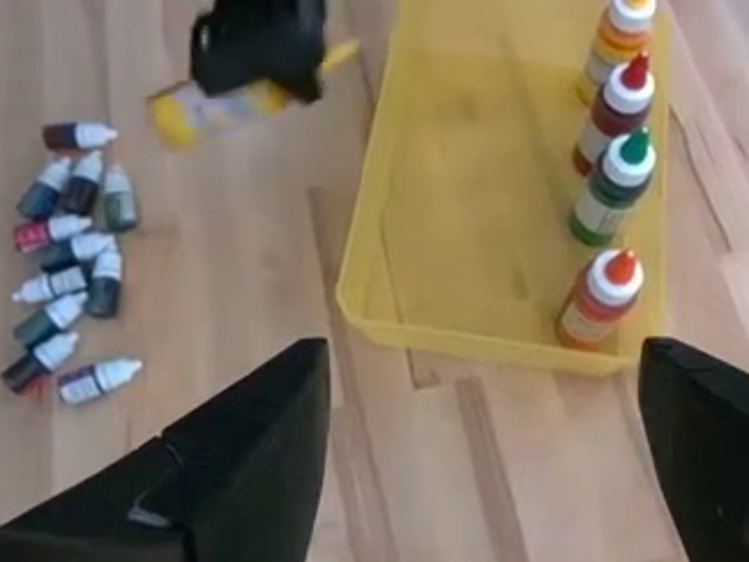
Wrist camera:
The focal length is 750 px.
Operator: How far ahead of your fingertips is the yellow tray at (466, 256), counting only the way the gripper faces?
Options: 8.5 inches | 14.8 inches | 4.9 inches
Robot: 14.8 inches
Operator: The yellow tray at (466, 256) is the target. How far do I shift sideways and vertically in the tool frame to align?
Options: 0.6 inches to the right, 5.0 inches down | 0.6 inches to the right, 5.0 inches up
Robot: 0.6 inches to the right, 5.0 inches down
